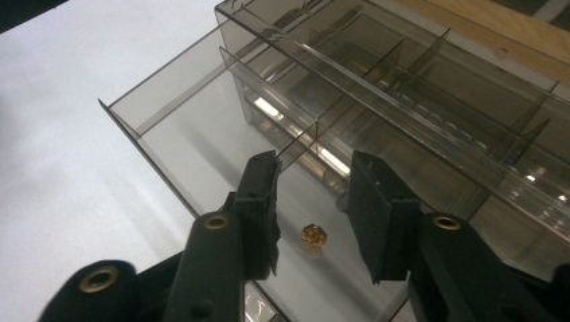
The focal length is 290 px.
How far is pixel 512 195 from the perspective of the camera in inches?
3.82

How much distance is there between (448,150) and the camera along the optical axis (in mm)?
106

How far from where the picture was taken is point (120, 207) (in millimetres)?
216

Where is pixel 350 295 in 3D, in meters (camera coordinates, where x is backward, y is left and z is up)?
(-0.179, -0.040, -0.083)

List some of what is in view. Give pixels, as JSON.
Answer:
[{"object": "pulled-out clear drawer", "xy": [200, 154]}]

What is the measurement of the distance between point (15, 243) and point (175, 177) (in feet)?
0.392

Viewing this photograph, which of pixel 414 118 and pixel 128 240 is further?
pixel 128 240

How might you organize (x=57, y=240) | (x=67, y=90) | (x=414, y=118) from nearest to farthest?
(x=414, y=118) → (x=57, y=240) → (x=67, y=90)

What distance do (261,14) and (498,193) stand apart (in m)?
0.135

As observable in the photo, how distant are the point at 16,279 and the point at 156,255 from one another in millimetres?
95

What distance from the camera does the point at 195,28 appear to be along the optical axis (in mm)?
306

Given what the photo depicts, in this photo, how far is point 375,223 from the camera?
0.079 meters

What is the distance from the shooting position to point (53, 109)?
266 mm

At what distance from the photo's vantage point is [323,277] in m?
0.185

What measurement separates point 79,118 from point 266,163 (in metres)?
0.244

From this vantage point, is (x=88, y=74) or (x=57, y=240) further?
(x=88, y=74)

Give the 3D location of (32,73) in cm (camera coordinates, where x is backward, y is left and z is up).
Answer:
(-29.0, 25.2, 8.8)

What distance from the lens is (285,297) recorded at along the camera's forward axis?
0.594 feet
